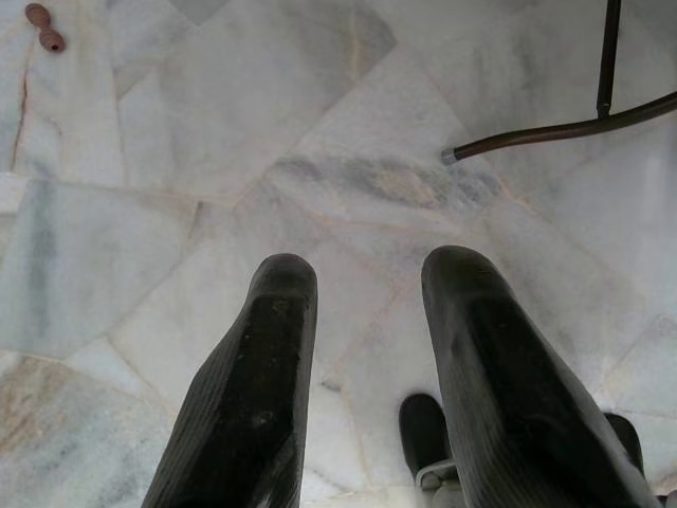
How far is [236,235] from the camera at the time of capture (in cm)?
74.9

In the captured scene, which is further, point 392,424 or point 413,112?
point 413,112

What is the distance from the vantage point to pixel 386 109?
78.2 centimetres

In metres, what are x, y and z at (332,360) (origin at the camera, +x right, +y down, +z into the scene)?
(-0.013, 0.174, 0.683)

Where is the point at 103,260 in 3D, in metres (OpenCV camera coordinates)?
(-0.427, 0.016, 0.763)

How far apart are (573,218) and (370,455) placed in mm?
506

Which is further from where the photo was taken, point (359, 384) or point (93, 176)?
point (93, 176)

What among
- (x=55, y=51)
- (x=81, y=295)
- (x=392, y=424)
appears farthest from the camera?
(x=55, y=51)

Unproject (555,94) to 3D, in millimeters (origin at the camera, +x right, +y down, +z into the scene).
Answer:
(394, -287, 775)

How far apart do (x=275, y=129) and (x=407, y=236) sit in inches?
12.51

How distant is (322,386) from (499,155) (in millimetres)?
496

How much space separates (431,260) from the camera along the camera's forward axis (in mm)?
119

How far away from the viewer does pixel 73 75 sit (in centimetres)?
86.5

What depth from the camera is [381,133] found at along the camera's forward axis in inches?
30.31

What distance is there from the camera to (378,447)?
64.8 cm

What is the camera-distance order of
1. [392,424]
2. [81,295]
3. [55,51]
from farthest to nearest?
[55,51]
[81,295]
[392,424]

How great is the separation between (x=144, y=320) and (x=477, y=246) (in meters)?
0.578

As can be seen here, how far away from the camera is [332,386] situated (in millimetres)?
673

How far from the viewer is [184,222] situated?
0.764 m

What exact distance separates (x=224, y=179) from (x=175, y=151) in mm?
119

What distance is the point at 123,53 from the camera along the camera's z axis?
0.868m

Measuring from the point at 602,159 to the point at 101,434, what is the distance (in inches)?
37.84
